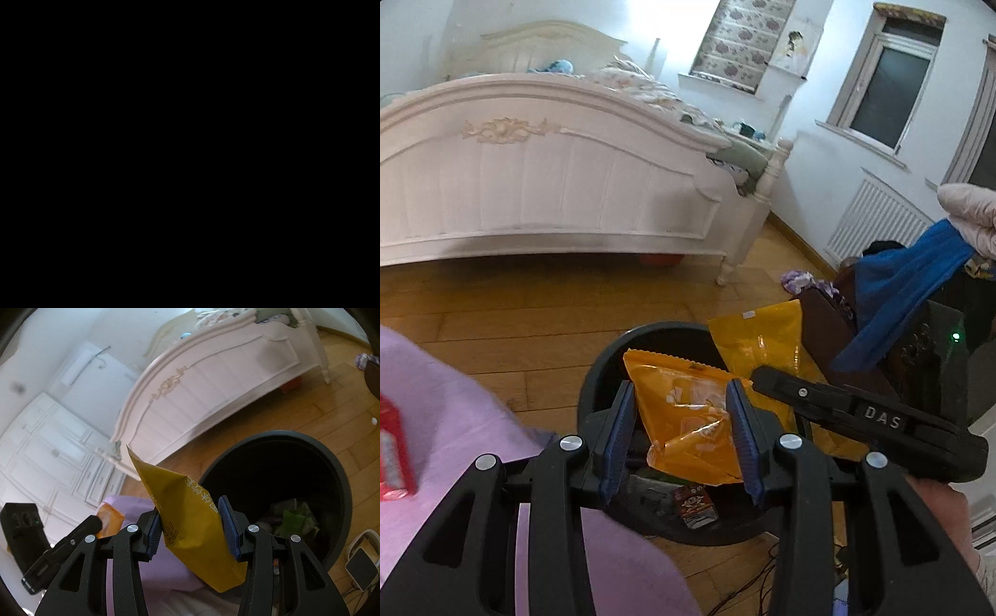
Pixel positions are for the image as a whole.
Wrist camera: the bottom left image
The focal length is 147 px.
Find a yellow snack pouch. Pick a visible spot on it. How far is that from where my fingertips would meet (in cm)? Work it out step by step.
Where the fingertips would meet: pixel (191, 506), depth: about 12.9 cm
Yellow snack pouch: pixel (190, 521), depth: about 9.7 cm
Forward = object depth - fingertip depth = 9.7 - 12.9 = -3.2 cm
Right of the fingertips: about -0.1 cm
Down from the fingertips: about 0.2 cm
Straight-line distance = sqrt(forward^2 + right^2 + down^2) = sqrt((-3.2)^2 + (-0.1)^2 + 0.2^2) = 3.2 cm
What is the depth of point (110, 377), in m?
2.282
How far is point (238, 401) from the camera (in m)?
0.813
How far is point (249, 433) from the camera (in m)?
0.900
